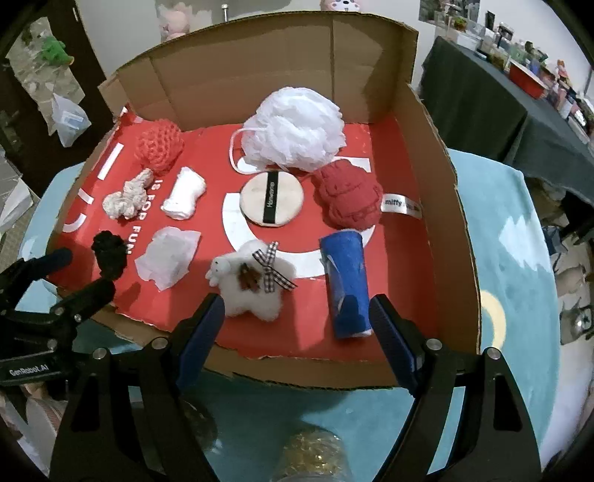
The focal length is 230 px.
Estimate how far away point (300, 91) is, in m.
0.17
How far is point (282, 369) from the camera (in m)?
0.11
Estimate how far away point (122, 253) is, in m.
0.18
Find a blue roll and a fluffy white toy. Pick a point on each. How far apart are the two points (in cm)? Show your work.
Blue roll: pixel (343, 260), depth ≈ 15.2 cm
Fluffy white toy: pixel (264, 305), depth ≈ 14.6 cm
Difference in the image plane ≈ 6.0 cm
Depth difference = 15.2 - 14.6 = 0.6 cm
Distance = √(difference in the image plane² + depth difference²) = √(6.0² + 0.6²) = 6.0 cm
